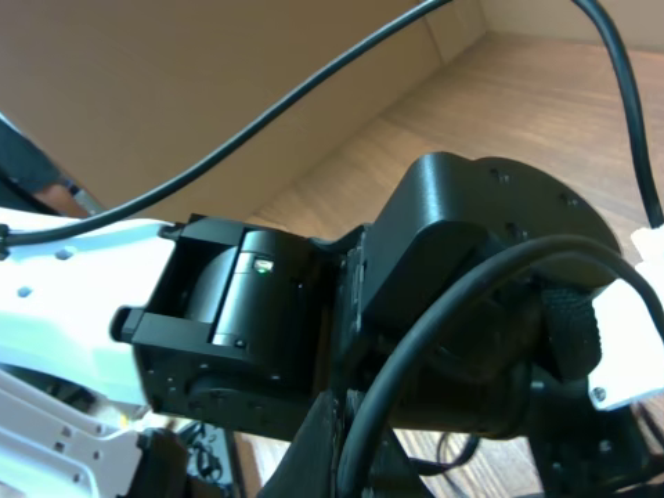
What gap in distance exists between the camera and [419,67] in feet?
2.821

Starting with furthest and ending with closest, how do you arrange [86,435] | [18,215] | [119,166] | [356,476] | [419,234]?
1. [119,166]
2. [86,435]
3. [18,215]
4. [419,234]
5. [356,476]

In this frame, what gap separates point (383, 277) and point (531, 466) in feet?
0.997

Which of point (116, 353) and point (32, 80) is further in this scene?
point (32, 80)

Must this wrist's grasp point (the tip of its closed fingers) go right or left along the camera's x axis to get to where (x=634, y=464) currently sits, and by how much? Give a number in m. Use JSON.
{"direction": "right", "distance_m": 0.119}

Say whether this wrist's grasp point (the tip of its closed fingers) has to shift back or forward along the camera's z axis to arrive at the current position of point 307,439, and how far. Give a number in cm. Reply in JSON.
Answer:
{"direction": "back", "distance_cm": 2.4}

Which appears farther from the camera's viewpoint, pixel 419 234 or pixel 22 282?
pixel 22 282

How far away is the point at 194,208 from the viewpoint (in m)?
0.853

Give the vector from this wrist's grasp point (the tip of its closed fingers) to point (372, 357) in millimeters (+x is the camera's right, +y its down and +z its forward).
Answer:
(12, 5, 68)

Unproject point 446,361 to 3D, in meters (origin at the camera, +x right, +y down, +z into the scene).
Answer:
(0.040, 0.039, 0.155)

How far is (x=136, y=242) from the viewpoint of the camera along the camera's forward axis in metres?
0.183

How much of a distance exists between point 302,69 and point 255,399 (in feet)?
2.401

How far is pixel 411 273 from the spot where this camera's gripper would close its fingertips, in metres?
0.051

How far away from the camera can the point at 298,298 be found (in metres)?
0.180

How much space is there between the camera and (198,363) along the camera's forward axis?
0.156 meters

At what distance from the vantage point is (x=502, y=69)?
753 mm

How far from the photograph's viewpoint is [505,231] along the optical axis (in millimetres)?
123

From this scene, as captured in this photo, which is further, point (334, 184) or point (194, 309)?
point (334, 184)

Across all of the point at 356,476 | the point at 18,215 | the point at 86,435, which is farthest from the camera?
the point at 86,435

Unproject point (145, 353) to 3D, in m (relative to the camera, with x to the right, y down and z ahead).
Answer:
(-0.064, 0.036, 0.157)

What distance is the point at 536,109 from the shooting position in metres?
0.635

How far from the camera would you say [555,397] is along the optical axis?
0.622ft

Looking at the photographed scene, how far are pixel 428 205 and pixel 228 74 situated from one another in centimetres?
71.6

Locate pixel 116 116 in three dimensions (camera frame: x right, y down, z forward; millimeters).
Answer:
(-343, -211, 725)

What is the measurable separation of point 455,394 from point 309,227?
0.593 m

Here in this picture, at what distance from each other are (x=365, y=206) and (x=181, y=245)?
539 millimetres

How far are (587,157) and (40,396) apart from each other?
591 millimetres
